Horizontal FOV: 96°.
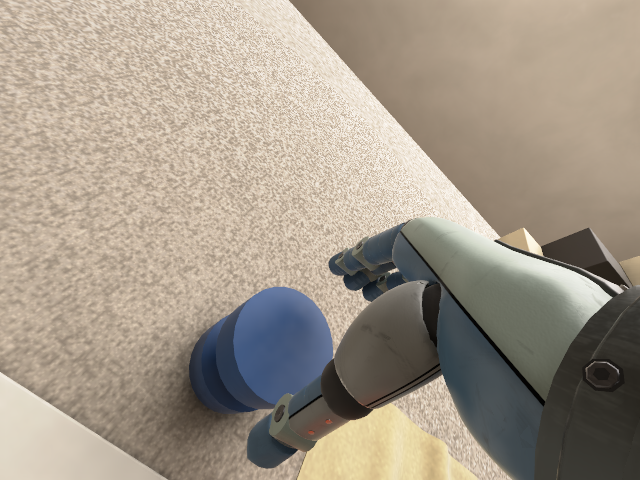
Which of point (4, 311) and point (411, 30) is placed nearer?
point (4, 311)

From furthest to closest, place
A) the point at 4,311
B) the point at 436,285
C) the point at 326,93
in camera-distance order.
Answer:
the point at 326,93, the point at 4,311, the point at 436,285

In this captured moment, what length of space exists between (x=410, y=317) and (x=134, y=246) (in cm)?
22.8

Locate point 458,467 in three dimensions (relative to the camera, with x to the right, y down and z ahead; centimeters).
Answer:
(15.4, 25.4, 32.3)

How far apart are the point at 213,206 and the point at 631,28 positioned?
1.65 metres

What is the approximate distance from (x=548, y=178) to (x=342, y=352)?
1.80m

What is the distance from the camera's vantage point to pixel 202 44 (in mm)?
398

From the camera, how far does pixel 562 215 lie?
1.52 meters

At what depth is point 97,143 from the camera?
246 millimetres

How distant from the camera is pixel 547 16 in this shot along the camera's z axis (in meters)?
1.12

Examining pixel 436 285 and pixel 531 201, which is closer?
pixel 436 285

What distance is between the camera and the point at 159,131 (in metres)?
0.29

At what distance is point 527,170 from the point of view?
1.46 m

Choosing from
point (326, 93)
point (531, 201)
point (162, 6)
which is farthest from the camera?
point (531, 201)

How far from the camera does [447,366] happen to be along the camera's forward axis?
0.207 feet

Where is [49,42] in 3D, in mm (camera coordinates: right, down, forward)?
(-245, -179, 262)

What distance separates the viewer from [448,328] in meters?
0.06

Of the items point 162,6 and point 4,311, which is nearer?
point 4,311

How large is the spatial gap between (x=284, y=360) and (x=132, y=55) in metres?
0.36

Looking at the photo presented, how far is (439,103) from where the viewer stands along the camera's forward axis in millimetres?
1423

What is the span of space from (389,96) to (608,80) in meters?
0.87

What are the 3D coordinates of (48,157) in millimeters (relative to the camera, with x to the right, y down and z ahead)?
(-205, -62, 219)

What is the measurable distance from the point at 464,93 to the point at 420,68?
0.24m
